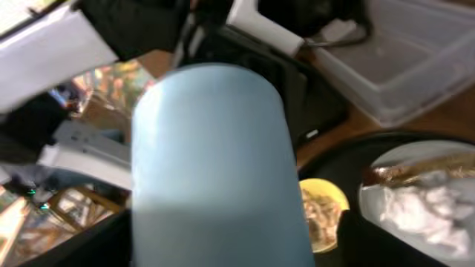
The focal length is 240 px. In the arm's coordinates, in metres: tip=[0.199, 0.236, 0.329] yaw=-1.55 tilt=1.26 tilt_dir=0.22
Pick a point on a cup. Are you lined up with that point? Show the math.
Cup: at (216, 170)
Going straight down, the gripper lands at: (234, 221)
Error right in the picture ≈ 0.011 m, after correcting for the viewing angle (in raw pixels, the point is left of the landing spot)
Error up in the picture ≈ 0.003 m
Picture right, in the arm's axes = (cos(yaw), sin(yaw)) = (cos(-1.55), sin(-1.55)) = (0.021, -1.000)
Picture up, in the arm's axes = (-sin(yaw), cos(yaw)) = (1.000, 0.021)
Move = error right * picture right + error up * picture up = 0.011 * (0.021, -1.000) + 0.003 * (1.000, 0.021) = (0.003, -0.011) m
Goal = tip + move = (0.199, 0.236) + (0.003, -0.011) = (0.202, 0.225) m
Length of the move = sqrt(0.003^2 + (-0.011)^2) = 0.011 m
Lined up (within 0.02 m)? 0.011 < 0.02, so yes
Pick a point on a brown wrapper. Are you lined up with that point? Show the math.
Brown wrapper: at (415, 172)
Going straight down, the gripper lands at: (234, 221)
Error right in the picture ≈ 0.121 m
Error up in the picture ≈ 0.166 m
Picture right, in the arm's axes = (cos(yaw), sin(yaw)) = (cos(-1.55), sin(-1.55)) = (0.021, -1.000)
Picture up, in the arm's axes = (-sin(yaw), cos(yaw)) = (1.000, 0.021)
Move = error right * picture right + error up * picture up = 0.121 * (0.021, -1.000) + 0.166 * (1.000, 0.021) = (0.169, -0.118) m
Goal = tip + move = (0.199, 0.236) + (0.169, -0.118) = (0.368, 0.118) m
Length of the move = sqrt(0.169^2 + (-0.118)^2) = 0.206 m
Lined up (within 0.02 m)? 0.206 >= 0.02, so no
